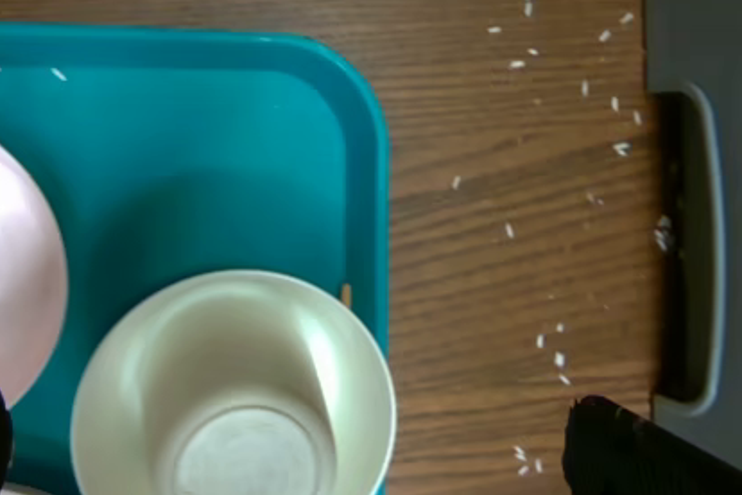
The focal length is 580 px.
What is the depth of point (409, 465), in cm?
28.2
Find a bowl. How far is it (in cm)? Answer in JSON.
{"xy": [235, 425], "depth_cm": 17.4}
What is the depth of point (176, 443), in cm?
17.4
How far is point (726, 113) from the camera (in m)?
0.248
